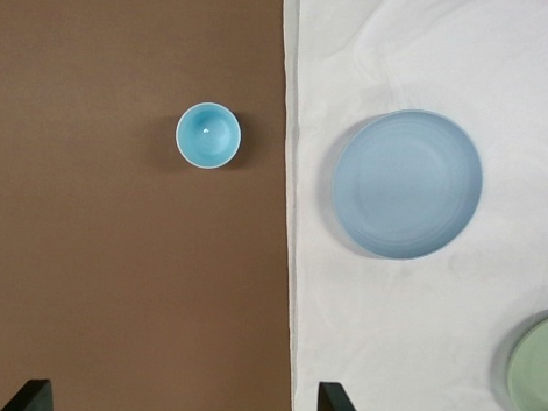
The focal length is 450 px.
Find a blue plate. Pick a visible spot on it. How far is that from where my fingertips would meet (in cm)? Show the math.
Where the fingertips would meet: pixel (184, 408), depth ≈ 16.4 cm
Blue plate: pixel (407, 177), depth ≈ 60.8 cm
Ahead = object depth - fingertip depth = 60.8 - 16.4 = 44.4 cm
Right of the fingertips ≈ 27.4 cm
Down from the fingertips ≈ -14.4 cm
Distance = √(ahead² + right² + down²) = √(44.4² + 27.4² + (-14.4)²) = 54.1 cm
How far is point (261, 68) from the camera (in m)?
0.593
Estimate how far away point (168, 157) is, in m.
0.623
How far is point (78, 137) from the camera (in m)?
0.622
